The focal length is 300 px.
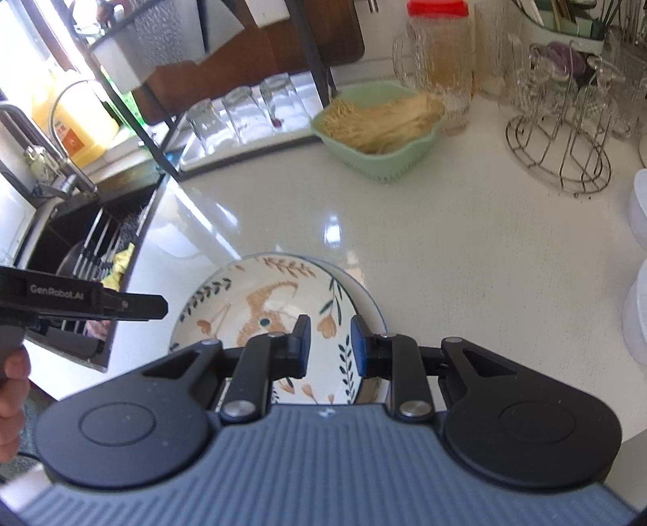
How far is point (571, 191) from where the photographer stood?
10.76 inches

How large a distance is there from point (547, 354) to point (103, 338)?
60.2 cm

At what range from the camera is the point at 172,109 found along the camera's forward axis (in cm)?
44.0

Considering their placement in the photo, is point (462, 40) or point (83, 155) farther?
point (83, 155)

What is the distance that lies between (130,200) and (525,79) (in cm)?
74.5

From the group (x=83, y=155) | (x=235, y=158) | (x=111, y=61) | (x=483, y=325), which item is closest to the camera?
(x=483, y=325)

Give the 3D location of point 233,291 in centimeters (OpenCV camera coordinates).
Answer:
(-9.3, 4.2, 28.2)

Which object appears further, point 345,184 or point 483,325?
point 345,184

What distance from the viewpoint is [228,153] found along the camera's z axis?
1.454 ft

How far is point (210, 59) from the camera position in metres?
0.379

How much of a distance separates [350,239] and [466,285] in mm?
130

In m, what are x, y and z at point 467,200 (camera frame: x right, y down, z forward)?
(0.157, -0.054, 0.308)

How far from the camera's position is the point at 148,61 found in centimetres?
29.8

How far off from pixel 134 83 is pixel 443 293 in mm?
478

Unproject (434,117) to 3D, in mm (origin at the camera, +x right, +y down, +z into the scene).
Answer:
(114, -140, 283)

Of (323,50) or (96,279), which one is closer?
(323,50)

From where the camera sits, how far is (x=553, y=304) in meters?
0.222

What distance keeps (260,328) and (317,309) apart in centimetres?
5.6

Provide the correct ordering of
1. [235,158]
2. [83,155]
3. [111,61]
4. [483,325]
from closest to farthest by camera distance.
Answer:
[483,325]
[111,61]
[235,158]
[83,155]

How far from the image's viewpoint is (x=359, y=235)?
321 mm

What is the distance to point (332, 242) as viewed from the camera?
0.324 metres

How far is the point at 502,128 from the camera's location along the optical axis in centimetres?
35.3

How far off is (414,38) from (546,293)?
0.356 m
